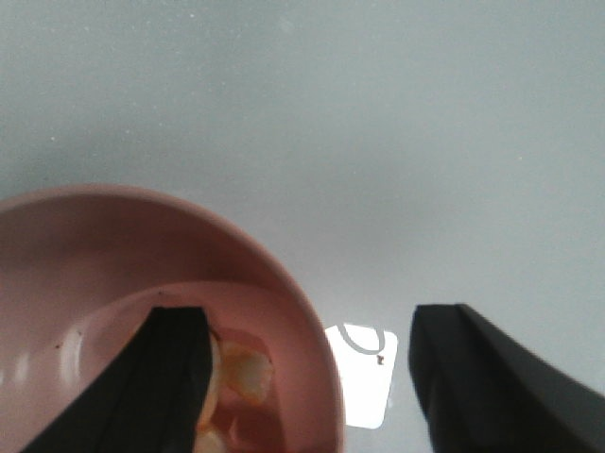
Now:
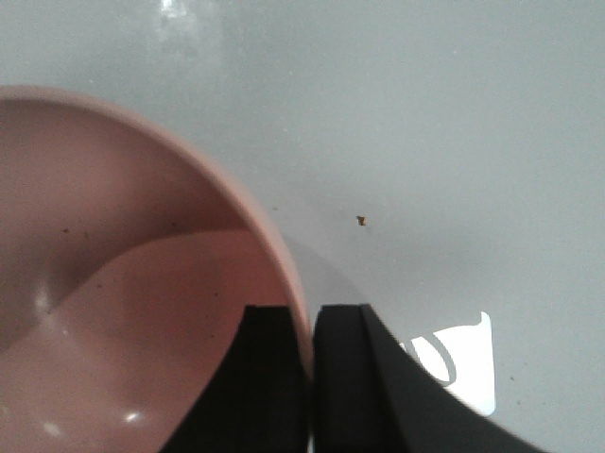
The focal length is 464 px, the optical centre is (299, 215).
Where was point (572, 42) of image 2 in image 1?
[599, 235]
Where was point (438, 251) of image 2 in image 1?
hidden
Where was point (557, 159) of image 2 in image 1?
[560, 333]
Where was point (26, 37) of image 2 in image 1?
[86, 80]
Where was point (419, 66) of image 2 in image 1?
[464, 219]
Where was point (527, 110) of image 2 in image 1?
[546, 284]
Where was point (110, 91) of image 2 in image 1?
[165, 162]
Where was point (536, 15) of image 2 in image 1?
[576, 202]
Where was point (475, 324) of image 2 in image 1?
out of view
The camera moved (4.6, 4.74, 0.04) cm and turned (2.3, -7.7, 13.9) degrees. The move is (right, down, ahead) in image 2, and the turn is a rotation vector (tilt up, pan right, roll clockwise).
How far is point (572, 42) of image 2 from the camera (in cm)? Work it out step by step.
Match in image 1: (599, 235)
Lens distortion: small
With the camera's turn undone = (599, 235) rotated by (-2.3, 7.7, -13.9) degrees = (693, 168)
Shift in y = 168 − 42 = 126 px
Pixels from centre = 168 − 215 = -47 px
Depth = (focal length × move down − pixels from centre × move ahead) / shift = (464 × 4.74 − (-47) × 0.04) / 126 = (2199.36 − (-1.88)) / 126 = 2201.24 / 126 = 17.5 cm
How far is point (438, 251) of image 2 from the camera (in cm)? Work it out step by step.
Match in image 1: hidden, so can't triangulate
Estimated depth ≈ 17.9 cm
